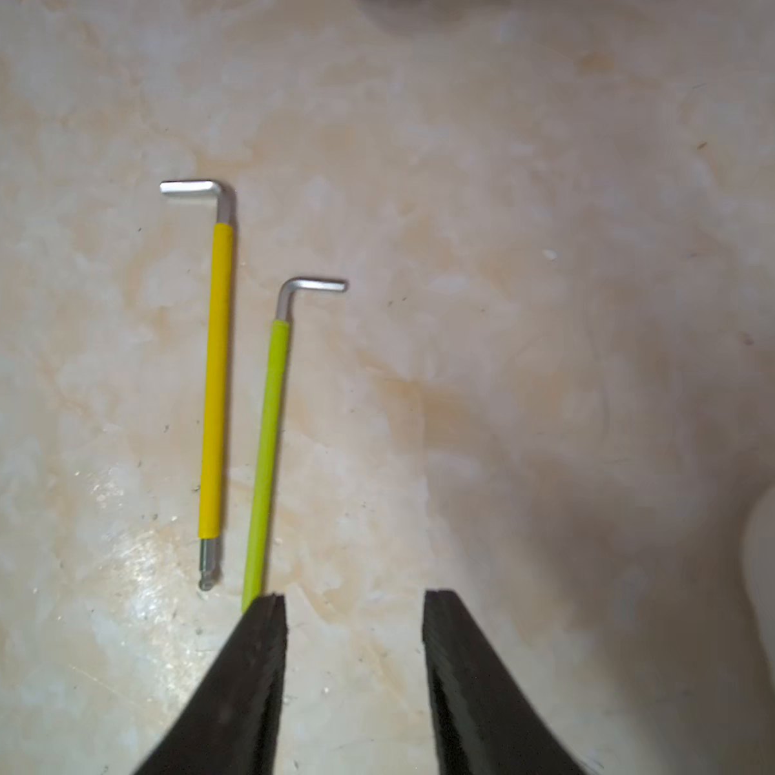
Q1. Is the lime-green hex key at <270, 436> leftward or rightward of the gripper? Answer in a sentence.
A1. To bring the tool in line with the lime-green hex key at <270, 436>, nudge it left.

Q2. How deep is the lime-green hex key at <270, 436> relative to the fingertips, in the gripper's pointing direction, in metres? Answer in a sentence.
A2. Along the gripper's pointing direction, the lime-green hex key at <270, 436> lies ahead of the fingertips by 0.104m.

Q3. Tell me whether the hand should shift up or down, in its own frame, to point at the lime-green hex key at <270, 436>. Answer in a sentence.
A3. To aim directly at the lime-green hex key at <270, 436>, the end effector must shift, in its own frame, down.

